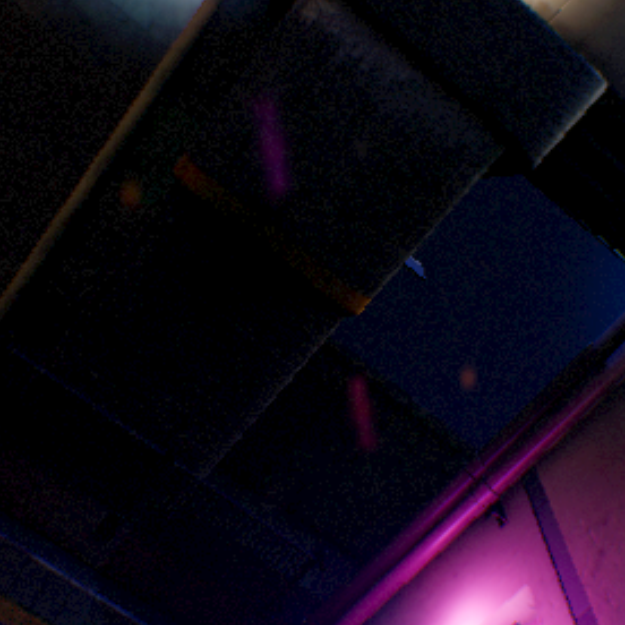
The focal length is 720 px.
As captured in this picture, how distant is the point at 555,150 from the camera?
42.7 ft

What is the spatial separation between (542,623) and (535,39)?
6.68 meters

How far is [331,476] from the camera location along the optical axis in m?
24.9

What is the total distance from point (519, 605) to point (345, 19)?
270 inches

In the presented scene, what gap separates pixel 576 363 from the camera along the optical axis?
256 inches

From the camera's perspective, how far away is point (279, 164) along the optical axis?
31.5 ft

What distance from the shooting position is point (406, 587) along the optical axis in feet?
23.8

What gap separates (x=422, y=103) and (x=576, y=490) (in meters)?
5.30

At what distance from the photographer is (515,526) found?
21.0ft

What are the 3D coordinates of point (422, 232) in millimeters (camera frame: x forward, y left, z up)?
(9893, -1519, 1112)

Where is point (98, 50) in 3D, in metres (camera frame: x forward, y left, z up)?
(18.43, 5.43, 6.69)

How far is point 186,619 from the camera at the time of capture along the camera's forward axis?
10.5 meters

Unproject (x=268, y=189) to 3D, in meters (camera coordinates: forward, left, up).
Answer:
(9.72, 0.58, 1.67)

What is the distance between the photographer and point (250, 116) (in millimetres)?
9419

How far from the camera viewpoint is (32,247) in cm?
2042
